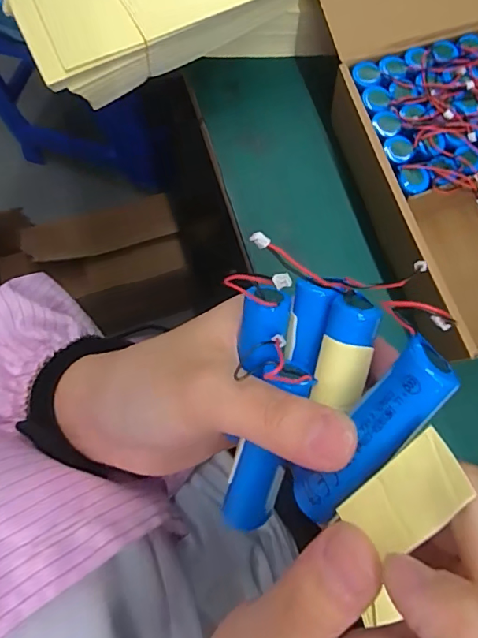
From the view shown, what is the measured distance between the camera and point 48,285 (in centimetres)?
29.8

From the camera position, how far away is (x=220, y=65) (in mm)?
349

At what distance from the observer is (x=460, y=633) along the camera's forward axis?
4.28 inches

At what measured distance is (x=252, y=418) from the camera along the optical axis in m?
0.17

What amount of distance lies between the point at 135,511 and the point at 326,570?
0.12 metres

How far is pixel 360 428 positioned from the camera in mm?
155

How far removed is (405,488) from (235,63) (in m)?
0.34

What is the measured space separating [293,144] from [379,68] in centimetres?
9.4

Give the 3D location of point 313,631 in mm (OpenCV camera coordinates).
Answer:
(21, 75, 140)

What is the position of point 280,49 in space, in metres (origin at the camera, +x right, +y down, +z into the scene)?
(0.034, -0.222, 0.339)

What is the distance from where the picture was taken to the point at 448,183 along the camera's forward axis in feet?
0.83

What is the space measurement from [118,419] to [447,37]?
0.958ft

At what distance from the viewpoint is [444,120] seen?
256 millimetres

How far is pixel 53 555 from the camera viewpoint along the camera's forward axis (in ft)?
0.69

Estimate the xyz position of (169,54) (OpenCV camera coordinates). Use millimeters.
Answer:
(-45, -180, 288)

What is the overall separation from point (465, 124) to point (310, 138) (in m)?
0.12

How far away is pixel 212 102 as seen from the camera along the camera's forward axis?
340mm
